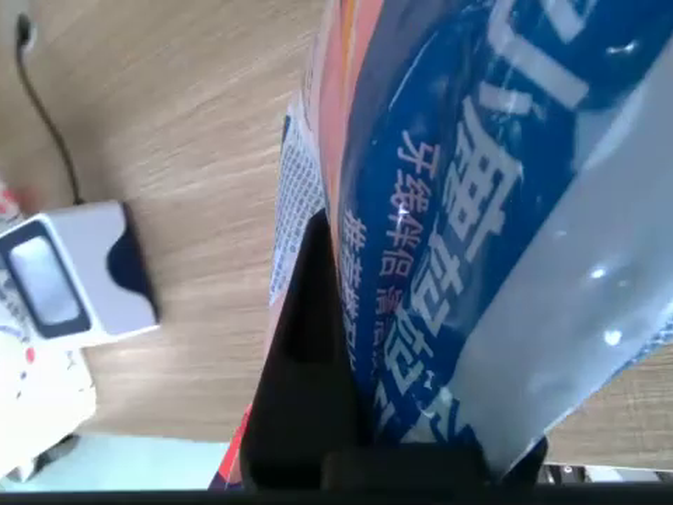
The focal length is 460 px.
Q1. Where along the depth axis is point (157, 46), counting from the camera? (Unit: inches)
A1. It's roughly 13.0 inches from the lens.

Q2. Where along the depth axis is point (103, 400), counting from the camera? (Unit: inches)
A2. It's roughly 17.2 inches from the lens.

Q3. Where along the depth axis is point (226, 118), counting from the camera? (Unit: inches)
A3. It's roughly 12.1 inches from the lens.

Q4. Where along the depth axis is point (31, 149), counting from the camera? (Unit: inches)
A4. It's roughly 17.3 inches from the lens.

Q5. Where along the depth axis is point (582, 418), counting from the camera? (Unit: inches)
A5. It's roughly 8.9 inches from the lens.

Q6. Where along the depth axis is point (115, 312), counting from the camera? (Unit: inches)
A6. It's roughly 13.0 inches from the lens.

